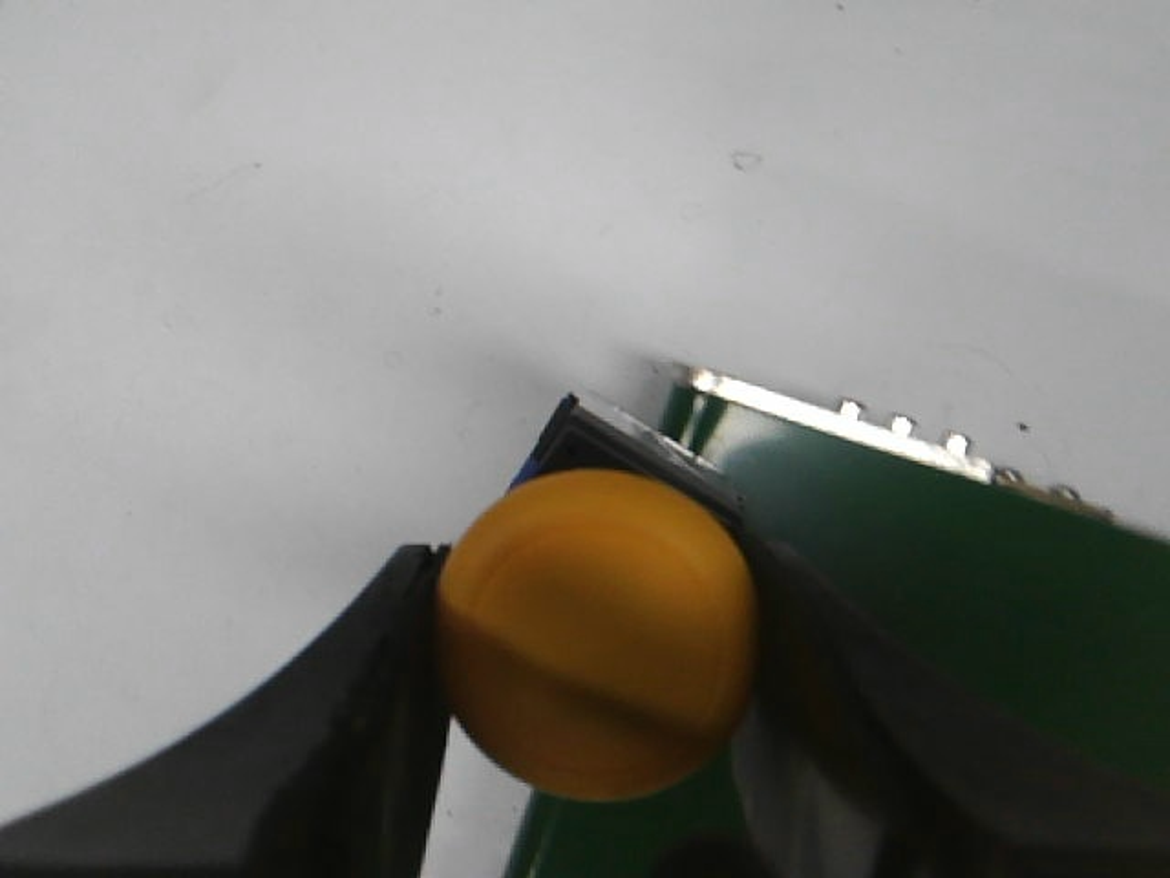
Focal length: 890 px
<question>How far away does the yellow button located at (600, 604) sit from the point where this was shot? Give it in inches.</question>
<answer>4.2 in from the camera.</answer>
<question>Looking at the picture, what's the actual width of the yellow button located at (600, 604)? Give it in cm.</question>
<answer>About 3.8 cm across.</answer>
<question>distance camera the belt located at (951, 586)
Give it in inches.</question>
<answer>It's about 8.7 in away.</answer>
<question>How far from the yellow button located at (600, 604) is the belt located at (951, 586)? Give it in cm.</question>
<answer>Straight line: 14.6 cm.</answer>
